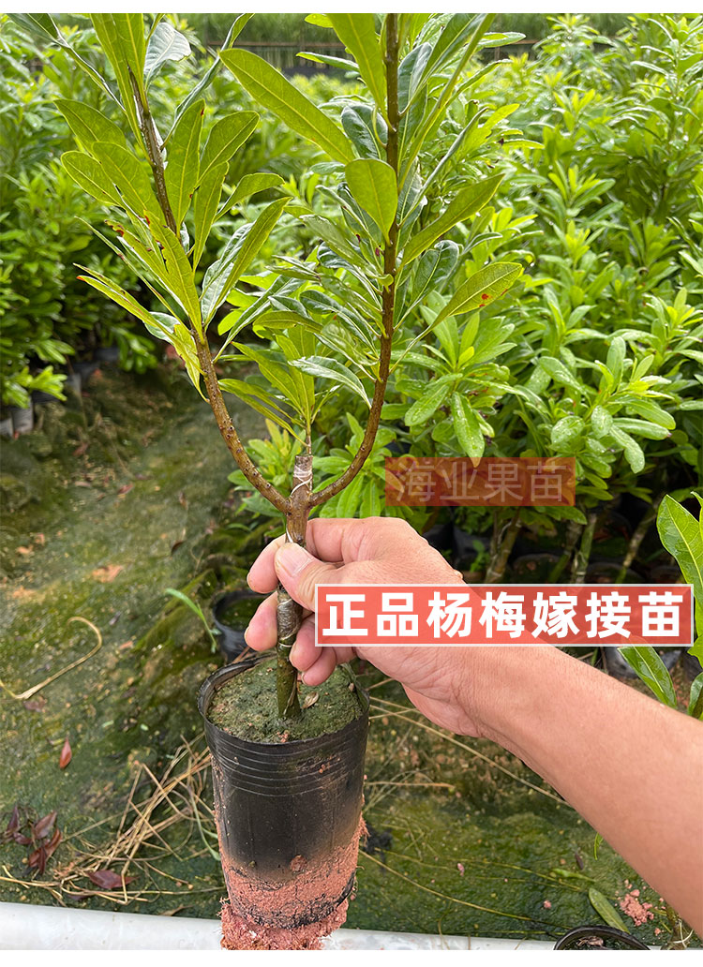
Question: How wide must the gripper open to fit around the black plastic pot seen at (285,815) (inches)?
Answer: My estimate is 3.1 in.

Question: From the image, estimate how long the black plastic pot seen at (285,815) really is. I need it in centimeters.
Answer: My estimate is 15.0 cm.

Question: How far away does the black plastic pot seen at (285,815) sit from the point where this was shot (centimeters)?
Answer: Approximately 49.5 cm.

